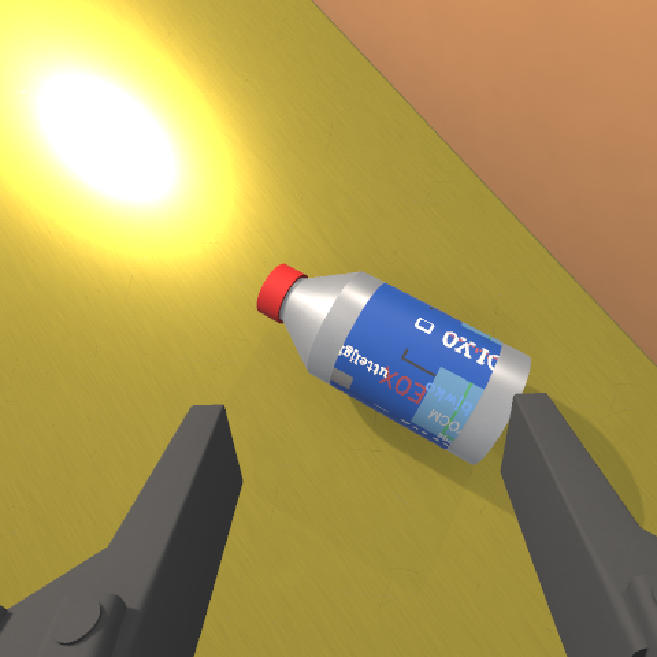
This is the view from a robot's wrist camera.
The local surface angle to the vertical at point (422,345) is 79 deg.
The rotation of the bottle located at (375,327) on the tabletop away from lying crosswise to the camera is 30 deg.
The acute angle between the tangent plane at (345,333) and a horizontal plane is 11 deg.
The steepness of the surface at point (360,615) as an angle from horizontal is 0 deg.
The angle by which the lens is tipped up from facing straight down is 14 deg.
